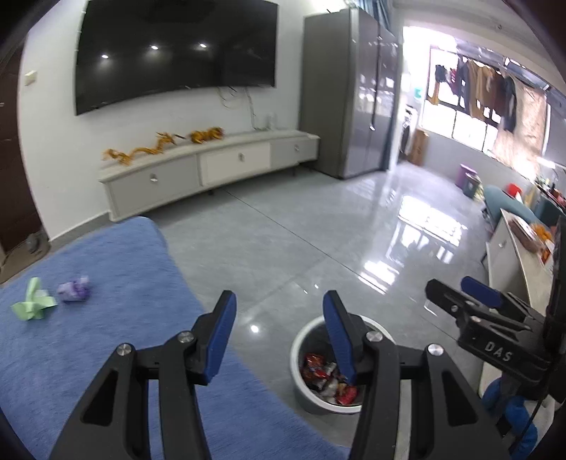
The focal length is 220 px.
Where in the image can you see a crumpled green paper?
(33, 301)

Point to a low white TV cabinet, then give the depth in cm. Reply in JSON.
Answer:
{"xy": [212, 166], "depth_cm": 133.9}

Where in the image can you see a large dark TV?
(177, 53)

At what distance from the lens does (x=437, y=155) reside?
276.0cm

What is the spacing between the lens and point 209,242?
3.618ft

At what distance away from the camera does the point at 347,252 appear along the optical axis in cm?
109.6

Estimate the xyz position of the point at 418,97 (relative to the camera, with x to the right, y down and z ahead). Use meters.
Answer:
(2.339, -2.376, 2.527)

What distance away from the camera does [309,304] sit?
822 mm

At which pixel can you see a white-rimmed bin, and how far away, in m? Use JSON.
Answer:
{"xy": [299, 345], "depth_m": 0.420}

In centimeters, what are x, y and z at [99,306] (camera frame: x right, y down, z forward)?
(-26.8, 10.1, 22.7)

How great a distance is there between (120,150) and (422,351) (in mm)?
1592

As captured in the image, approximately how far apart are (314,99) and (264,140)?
0.763 metres

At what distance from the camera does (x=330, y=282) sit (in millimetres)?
923

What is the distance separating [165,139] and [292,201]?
0.983 metres

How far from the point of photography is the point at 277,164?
1720mm

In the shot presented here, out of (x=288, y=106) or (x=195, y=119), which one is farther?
(x=288, y=106)

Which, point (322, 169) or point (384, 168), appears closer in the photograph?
point (322, 169)

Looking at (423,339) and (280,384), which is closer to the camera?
(280,384)

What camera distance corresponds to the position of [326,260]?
3.417 ft

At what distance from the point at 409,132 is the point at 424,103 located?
804 millimetres

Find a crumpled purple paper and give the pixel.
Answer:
[74, 289]

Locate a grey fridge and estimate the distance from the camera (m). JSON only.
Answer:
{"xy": [354, 92], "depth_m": 1.433}

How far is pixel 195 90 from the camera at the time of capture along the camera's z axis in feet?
3.919
